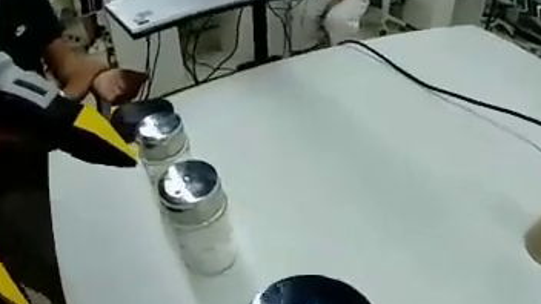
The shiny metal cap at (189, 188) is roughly 4.1 centimetres across.
